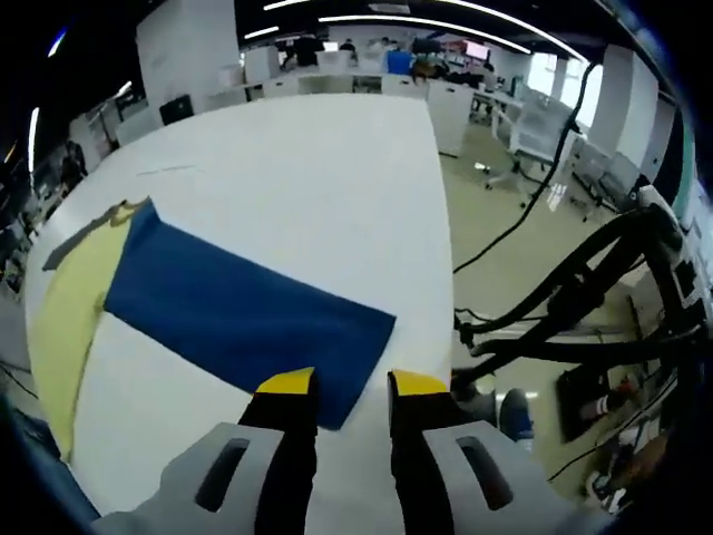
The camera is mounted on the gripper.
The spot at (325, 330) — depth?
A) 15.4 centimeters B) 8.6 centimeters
A) 15.4 centimeters
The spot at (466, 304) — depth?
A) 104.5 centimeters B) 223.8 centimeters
A) 104.5 centimeters
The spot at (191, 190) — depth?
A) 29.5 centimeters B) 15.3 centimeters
A) 29.5 centimeters
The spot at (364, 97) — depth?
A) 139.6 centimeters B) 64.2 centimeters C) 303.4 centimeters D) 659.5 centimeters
B) 64.2 centimeters
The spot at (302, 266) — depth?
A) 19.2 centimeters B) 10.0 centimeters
A) 19.2 centimeters
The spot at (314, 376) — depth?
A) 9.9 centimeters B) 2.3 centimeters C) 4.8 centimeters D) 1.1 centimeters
A) 9.9 centimeters
